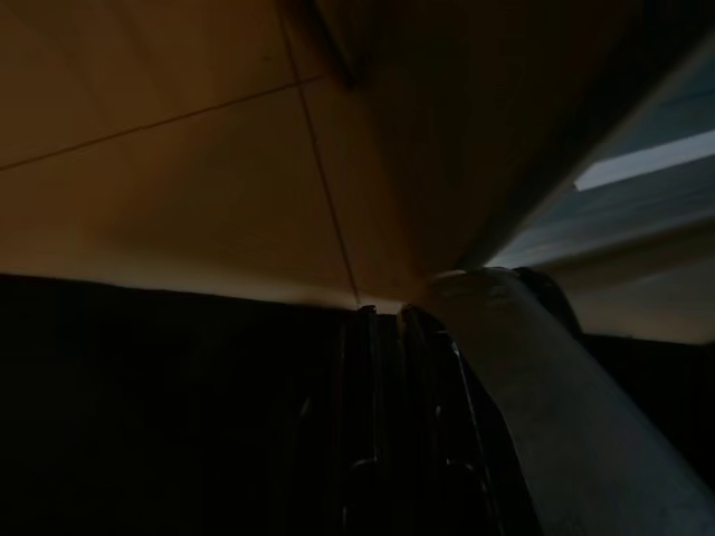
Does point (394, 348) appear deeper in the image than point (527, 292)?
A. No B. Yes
A.
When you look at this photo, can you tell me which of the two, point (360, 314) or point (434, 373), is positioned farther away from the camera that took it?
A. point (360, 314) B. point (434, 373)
A.
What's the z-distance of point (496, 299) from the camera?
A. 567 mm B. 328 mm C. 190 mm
C.
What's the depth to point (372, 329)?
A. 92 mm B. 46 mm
A.
